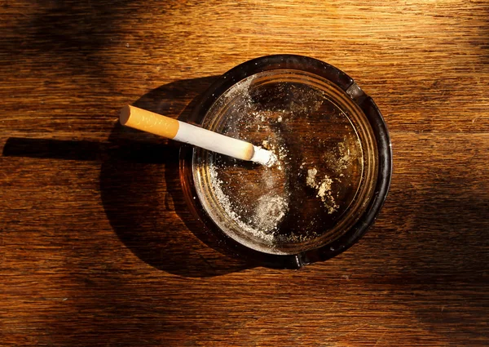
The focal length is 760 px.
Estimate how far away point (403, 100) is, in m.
0.337
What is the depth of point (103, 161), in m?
0.340
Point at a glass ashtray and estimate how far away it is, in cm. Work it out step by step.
Location: (304, 167)
Opposite edges: (271, 265), (307, 58)
Apparent size = sqrt((307 - 271)^2 + (265 - 58)^2) = 210 px
Real size: about 9.0 cm
Depth = focal length * real size / apparent size = 760 * 9.0 / 210 = 32.6 cm
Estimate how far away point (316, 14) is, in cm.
33.7
